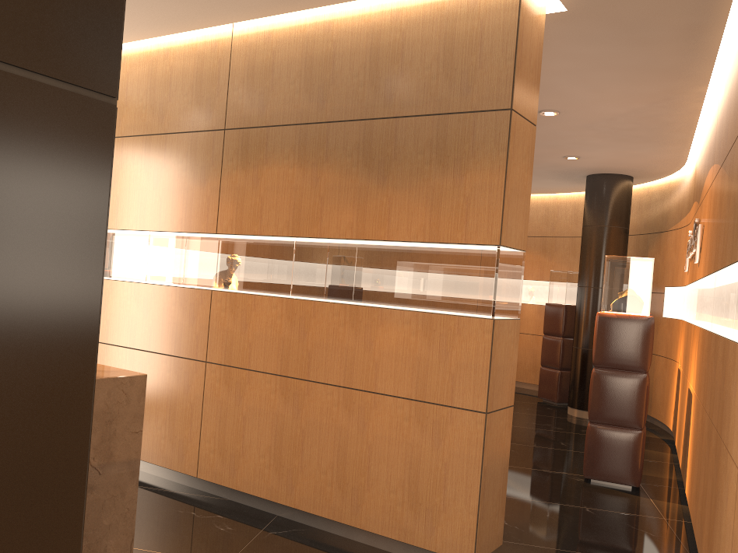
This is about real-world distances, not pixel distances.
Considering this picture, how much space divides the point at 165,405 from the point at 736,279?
12.7 ft

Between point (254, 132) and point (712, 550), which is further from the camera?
point (254, 132)

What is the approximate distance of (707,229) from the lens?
221 inches

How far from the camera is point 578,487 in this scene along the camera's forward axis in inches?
231

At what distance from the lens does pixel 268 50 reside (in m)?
4.74

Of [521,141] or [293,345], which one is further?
[293,345]

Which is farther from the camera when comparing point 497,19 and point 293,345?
point 293,345

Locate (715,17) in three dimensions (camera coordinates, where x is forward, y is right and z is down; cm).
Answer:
(408, 203, -152)

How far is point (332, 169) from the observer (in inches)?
173

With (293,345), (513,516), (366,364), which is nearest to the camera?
(366,364)

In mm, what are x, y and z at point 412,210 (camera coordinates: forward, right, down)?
(4071, 259, -389)

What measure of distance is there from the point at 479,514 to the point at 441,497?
9.2 inches

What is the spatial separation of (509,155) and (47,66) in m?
3.18

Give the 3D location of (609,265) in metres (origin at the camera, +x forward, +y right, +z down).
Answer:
(6.05, 2.10, -0.09)

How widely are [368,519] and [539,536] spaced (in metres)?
1.26

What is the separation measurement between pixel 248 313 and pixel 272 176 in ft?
3.12

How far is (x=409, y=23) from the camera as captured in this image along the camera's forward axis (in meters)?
4.15

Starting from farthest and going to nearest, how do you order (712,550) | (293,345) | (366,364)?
(293,345) > (366,364) > (712,550)

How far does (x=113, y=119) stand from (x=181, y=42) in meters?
4.68

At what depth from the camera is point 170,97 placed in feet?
17.2

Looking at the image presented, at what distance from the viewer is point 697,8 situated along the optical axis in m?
3.97

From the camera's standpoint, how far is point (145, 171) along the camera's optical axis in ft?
17.6

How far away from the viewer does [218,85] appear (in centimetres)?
499
